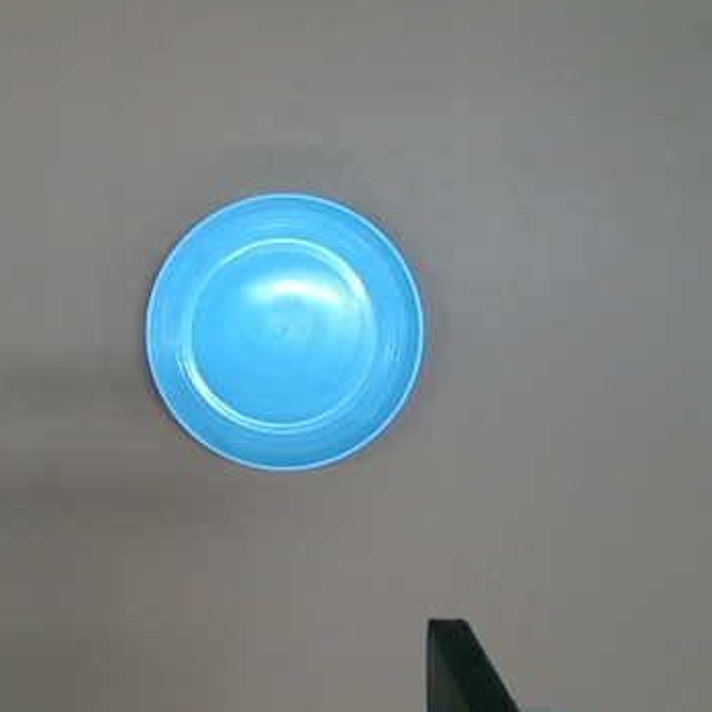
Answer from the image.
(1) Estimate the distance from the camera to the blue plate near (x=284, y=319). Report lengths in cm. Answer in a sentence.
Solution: The depth is 57.9 cm.
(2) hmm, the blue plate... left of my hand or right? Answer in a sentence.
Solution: I'd say right.
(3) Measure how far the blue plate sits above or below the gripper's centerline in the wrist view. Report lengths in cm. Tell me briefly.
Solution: 3.2 cm up.
